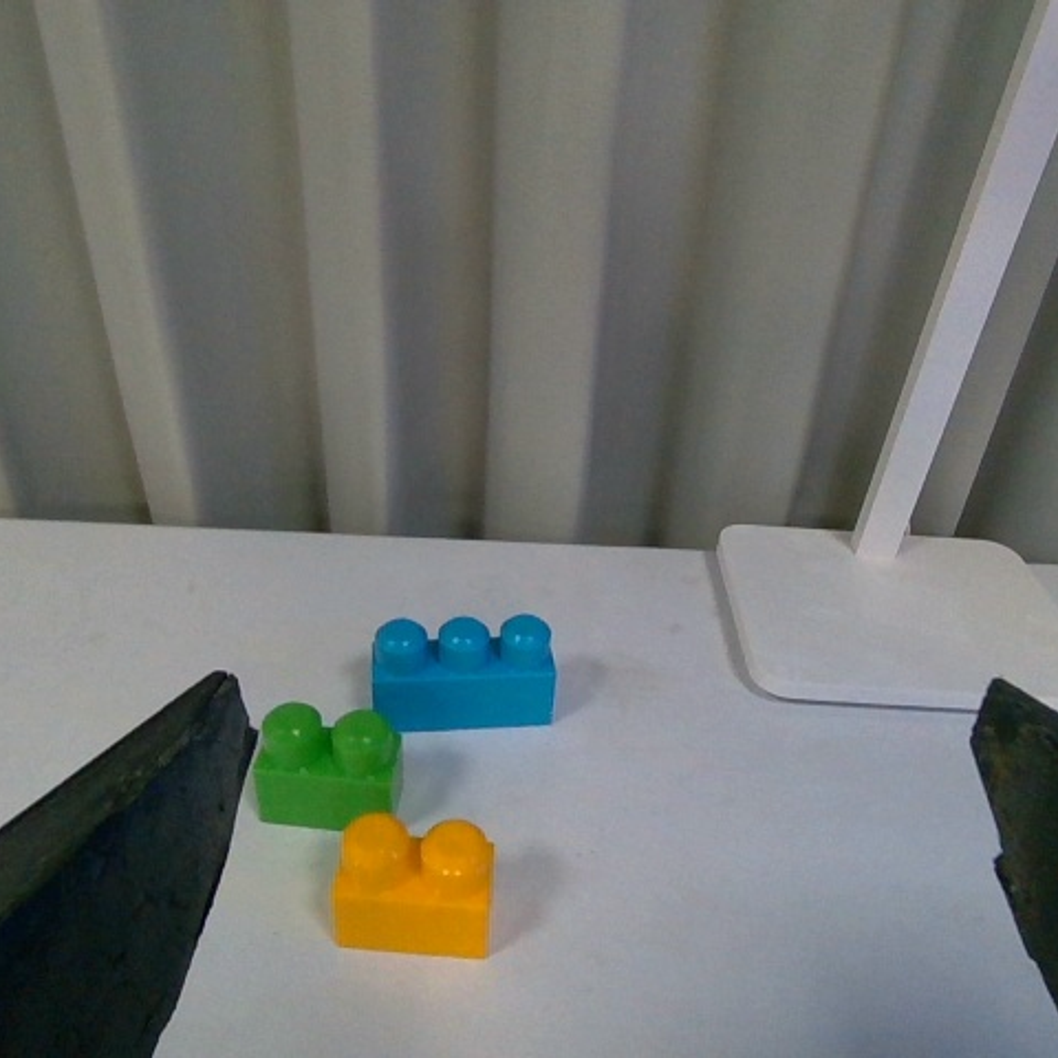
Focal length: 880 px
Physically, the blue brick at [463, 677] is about 9.4 centimeters in length.
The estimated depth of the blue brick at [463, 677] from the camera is 45.8 centimeters.
